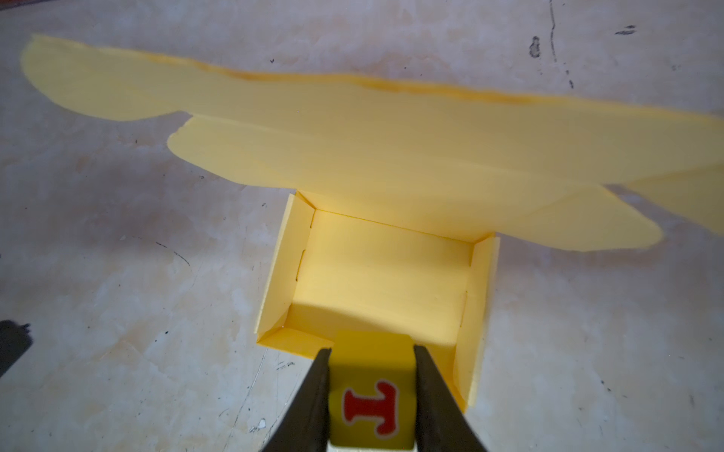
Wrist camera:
Q1. Which one is farther, camera-wise: the yellow cube at (372,394) or the point at (207,209)?
A1. point at (207,209)

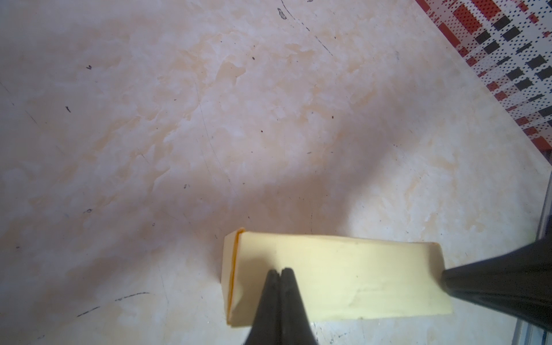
Q2. Which one is farther, camera-wise: the box at (343,280) or the point at (143,107)?
A2. point at (143,107)

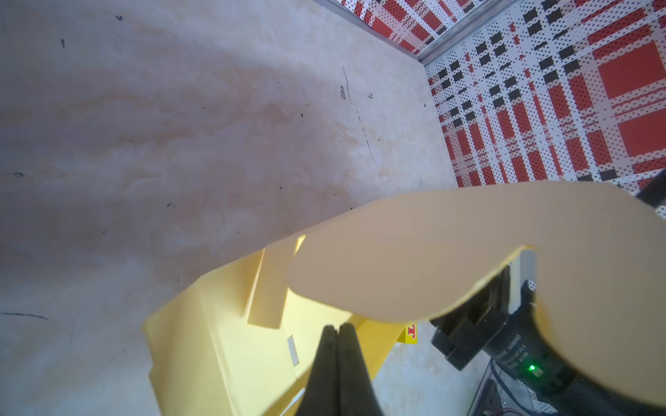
Q3. Which one is farther, camera-wise: the point at (205,139) or the paper box at (223,323)?
A3. point at (205,139)

